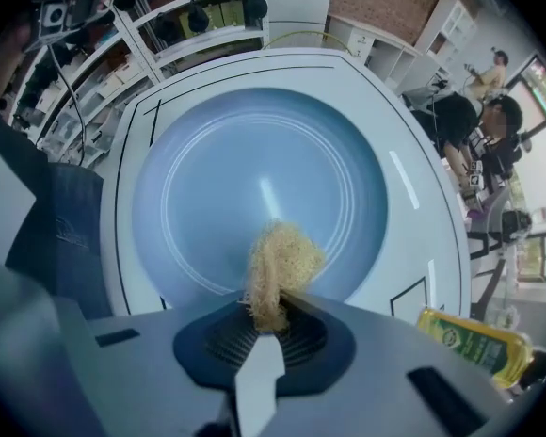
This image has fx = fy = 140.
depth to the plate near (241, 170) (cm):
14.8
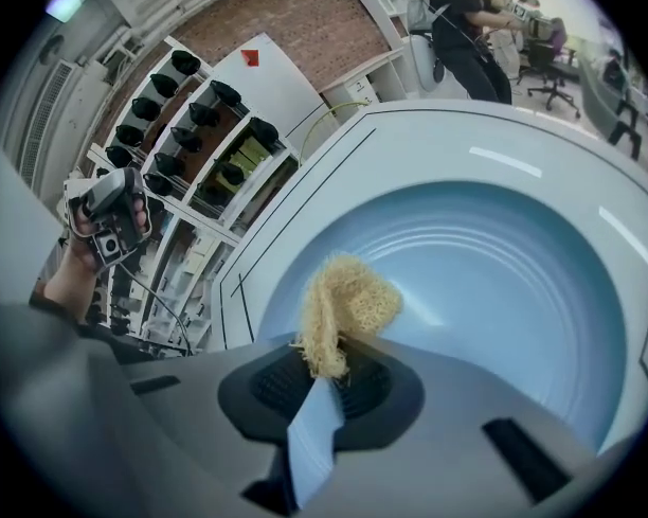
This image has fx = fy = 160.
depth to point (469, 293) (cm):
8.1
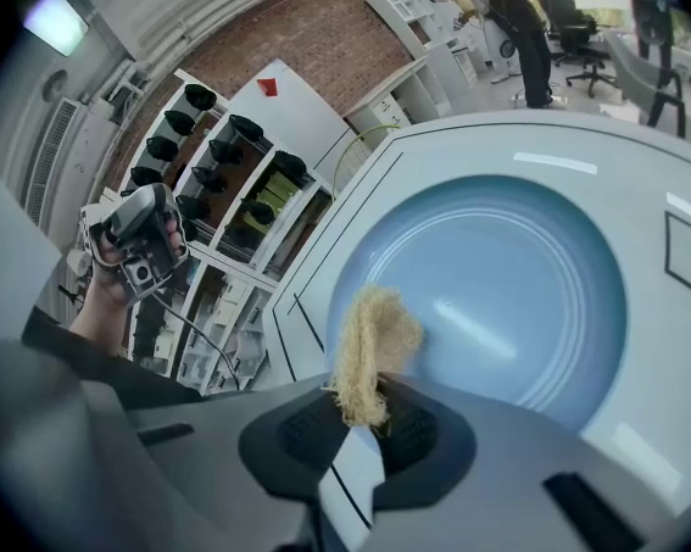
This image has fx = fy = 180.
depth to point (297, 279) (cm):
39.0
